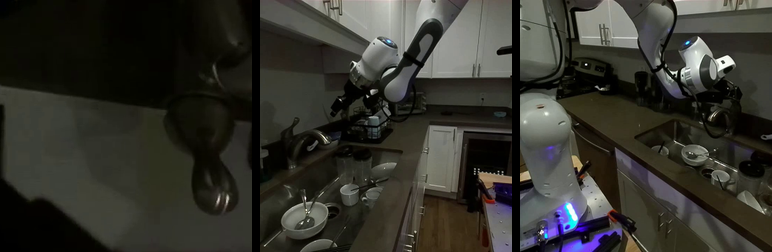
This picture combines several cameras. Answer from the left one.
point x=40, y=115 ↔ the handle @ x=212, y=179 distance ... 22.9 cm.
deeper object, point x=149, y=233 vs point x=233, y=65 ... Point x=149, y=233.
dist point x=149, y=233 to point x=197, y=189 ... 17.6 cm.
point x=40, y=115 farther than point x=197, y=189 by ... 18.4 cm.
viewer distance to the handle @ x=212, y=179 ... 33.0 cm.
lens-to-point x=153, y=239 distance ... 49.4 cm.
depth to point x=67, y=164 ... 50.4 cm.
